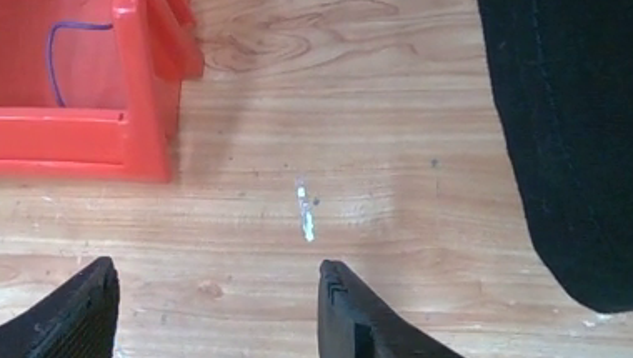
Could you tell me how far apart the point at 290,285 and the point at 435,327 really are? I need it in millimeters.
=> ~54 mm
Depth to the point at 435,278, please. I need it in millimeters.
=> ~260 mm
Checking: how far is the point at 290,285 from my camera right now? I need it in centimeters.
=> ~26.6 cm
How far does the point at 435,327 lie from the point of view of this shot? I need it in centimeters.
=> ~25.5 cm
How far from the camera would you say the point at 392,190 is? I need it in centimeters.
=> ~27.2 cm
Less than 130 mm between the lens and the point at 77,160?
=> no
